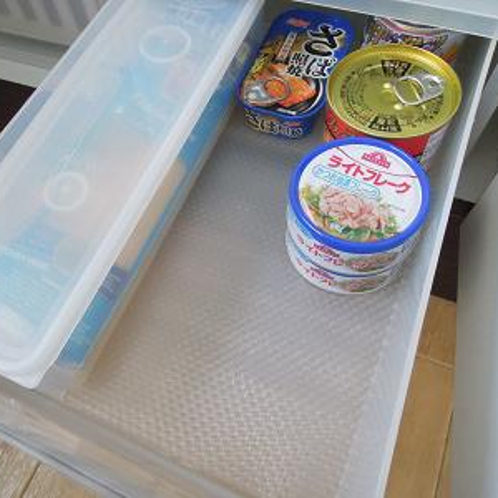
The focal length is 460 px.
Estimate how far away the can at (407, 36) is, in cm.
34.3
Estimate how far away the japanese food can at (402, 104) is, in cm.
30.8
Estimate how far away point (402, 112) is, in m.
0.279
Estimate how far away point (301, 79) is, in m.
0.341
